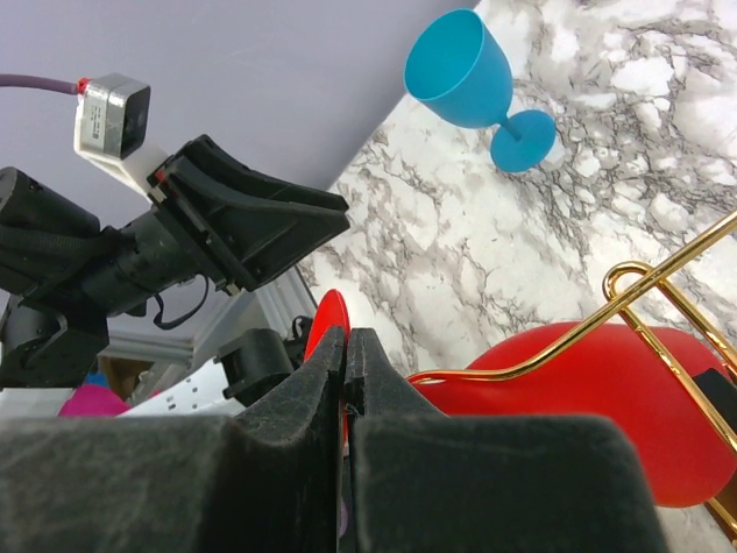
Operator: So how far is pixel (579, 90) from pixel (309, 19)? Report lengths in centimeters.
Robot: That's roughly 33.2cm.
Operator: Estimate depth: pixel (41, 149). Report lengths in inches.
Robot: It's roughly 20.9in from the lens.
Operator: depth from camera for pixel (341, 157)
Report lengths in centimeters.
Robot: Pixel (341, 157) sits about 72.8cm away.
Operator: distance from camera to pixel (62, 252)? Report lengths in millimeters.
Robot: Around 295mm.
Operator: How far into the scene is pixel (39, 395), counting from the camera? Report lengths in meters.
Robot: The camera is 0.359m from pixel (39, 395).
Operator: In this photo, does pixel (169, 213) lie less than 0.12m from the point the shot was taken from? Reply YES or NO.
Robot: NO
